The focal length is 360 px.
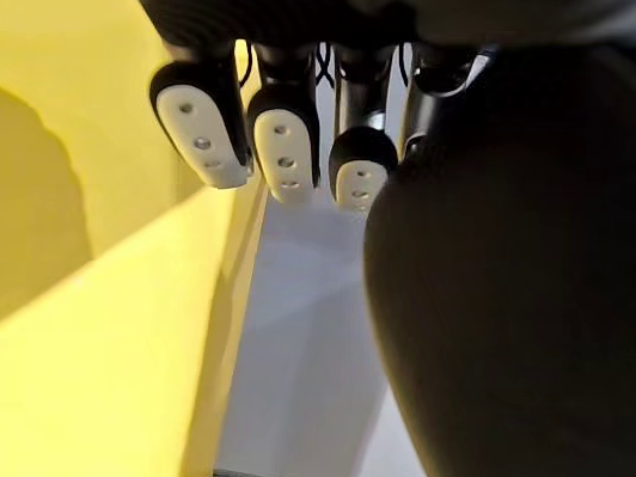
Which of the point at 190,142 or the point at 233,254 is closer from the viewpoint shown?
the point at 190,142

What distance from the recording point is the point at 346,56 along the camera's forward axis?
0.072 metres

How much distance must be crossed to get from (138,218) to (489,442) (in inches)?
6.01

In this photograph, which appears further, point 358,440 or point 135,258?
point 358,440

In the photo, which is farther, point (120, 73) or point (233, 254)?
point (233, 254)

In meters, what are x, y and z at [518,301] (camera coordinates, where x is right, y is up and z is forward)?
(0.030, -0.009, 0.052)

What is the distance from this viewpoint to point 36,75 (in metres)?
0.099

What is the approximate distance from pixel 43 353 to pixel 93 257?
50mm

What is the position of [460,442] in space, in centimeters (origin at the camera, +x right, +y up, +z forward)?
(2.4, -3.4, 5.8)

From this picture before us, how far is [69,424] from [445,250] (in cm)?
13.3

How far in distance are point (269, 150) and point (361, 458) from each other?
72.8 cm

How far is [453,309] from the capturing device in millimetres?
61

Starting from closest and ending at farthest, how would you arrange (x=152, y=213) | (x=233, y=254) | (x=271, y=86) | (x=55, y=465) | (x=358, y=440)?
(x=271, y=86) < (x=55, y=465) < (x=152, y=213) < (x=233, y=254) < (x=358, y=440)

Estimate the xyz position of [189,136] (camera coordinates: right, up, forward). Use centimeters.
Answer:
(-3.1, 2.5, 9.2)

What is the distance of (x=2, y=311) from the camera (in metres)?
0.129

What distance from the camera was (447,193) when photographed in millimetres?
65

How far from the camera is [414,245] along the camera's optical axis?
0.233 feet

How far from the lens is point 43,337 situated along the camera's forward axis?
0.351 feet

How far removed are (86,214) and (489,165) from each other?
14.7cm

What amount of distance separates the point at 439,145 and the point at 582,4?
0.030m

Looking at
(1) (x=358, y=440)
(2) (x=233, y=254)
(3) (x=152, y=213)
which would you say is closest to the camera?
(3) (x=152, y=213)

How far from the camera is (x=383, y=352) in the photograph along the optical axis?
0.079 meters

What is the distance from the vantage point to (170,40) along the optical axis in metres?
0.069
